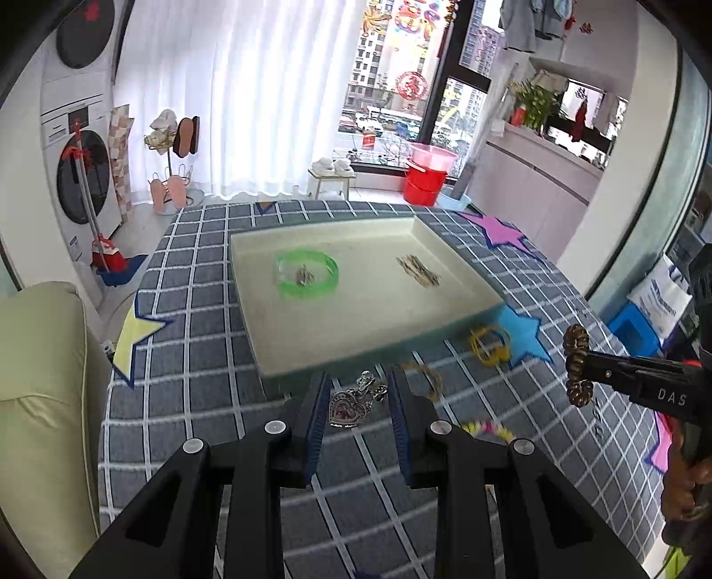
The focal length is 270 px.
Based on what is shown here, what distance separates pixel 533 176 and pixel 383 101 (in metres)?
1.189

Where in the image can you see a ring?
[306,279]

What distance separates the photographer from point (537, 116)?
4.772ft

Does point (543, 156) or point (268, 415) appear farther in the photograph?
point (543, 156)

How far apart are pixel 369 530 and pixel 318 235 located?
337 millimetres

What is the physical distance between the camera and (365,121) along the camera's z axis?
5.551 ft

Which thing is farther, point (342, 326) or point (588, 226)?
point (588, 226)

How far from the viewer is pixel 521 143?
1.466 meters

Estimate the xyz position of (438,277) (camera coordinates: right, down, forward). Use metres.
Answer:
(0.109, -0.037, 0.364)

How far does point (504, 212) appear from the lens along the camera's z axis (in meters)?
1.769

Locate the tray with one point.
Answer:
(356, 351)

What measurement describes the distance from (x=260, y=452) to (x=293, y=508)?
13.0 centimetres

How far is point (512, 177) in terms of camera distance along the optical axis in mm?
1621

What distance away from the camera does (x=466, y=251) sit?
0.441 metres

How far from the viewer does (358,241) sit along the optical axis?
0.387 meters

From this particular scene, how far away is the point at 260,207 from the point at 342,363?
1.096ft

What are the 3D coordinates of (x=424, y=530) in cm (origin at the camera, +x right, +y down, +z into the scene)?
(4.7, 16.3, 14.4)

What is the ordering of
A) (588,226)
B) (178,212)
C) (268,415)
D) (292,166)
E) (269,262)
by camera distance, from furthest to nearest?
(292,166) → (588,226) → (178,212) → (269,262) → (268,415)

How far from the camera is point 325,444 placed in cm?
18.7
